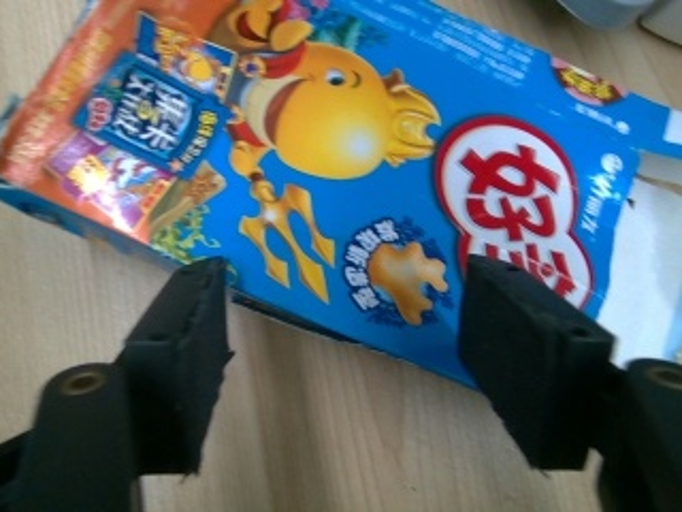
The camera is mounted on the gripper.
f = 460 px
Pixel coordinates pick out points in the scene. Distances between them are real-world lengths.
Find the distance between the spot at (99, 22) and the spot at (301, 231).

71 millimetres.

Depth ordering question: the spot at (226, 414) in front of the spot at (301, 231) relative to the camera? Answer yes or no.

No.

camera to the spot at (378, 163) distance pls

124 millimetres.

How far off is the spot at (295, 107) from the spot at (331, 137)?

12 millimetres.

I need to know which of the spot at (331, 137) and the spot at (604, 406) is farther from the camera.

The spot at (331, 137).

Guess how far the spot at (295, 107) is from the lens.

121 millimetres.

